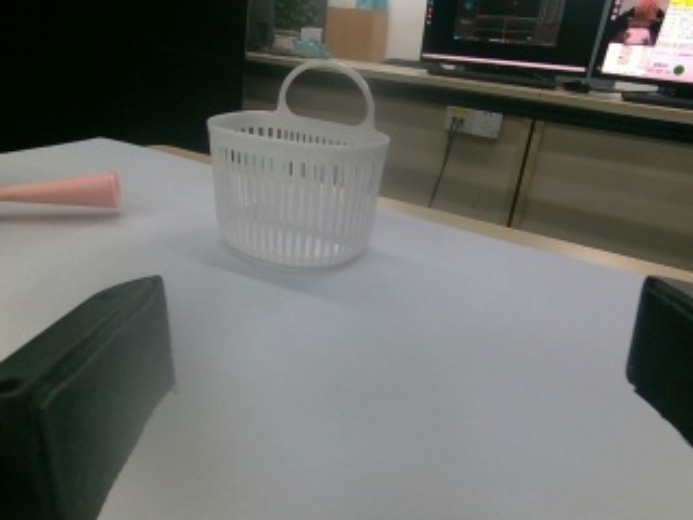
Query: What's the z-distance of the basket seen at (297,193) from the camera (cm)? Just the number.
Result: 32.1
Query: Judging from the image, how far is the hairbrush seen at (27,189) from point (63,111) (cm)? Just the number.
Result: 100.4
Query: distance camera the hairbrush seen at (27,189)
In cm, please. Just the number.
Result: 37.6
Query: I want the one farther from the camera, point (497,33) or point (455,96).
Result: point (497,33)
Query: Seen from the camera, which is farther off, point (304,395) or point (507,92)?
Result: point (507,92)
